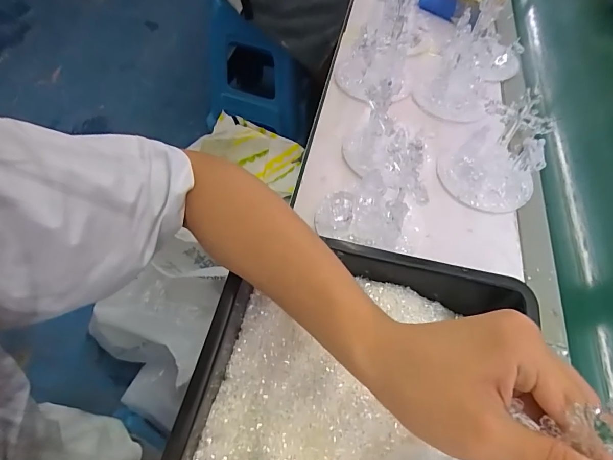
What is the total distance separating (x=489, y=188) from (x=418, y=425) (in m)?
0.406

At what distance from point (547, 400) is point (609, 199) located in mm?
1243

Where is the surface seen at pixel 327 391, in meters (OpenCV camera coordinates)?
(0.018, 0.138, 0.329)

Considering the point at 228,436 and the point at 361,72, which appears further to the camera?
the point at 361,72

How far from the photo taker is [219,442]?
0.300m

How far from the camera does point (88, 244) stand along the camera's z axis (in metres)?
0.310

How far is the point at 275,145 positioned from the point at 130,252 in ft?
2.387

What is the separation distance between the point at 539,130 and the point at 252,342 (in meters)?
0.438

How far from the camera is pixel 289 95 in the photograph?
5.213 feet

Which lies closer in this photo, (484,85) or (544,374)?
(544,374)

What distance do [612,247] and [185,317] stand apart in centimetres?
128.9

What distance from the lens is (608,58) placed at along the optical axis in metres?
0.915

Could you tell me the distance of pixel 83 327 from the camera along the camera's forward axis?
1.126 m

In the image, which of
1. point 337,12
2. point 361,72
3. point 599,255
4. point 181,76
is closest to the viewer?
point 361,72

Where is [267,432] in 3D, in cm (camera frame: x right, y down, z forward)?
(-3.1, 15.9, 30.3)

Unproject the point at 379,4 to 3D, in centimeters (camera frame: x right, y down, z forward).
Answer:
(14.8, -46.0, 78.4)

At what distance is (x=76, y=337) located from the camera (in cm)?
110.8

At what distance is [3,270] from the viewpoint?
295mm

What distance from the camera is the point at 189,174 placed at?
0.328m

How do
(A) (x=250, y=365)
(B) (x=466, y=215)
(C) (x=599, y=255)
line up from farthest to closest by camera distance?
(C) (x=599, y=255) > (B) (x=466, y=215) > (A) (x=250, y=365)

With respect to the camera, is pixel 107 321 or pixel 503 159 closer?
pixel 503 159

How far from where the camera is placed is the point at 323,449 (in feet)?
1.001

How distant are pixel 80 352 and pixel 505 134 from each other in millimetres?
1175
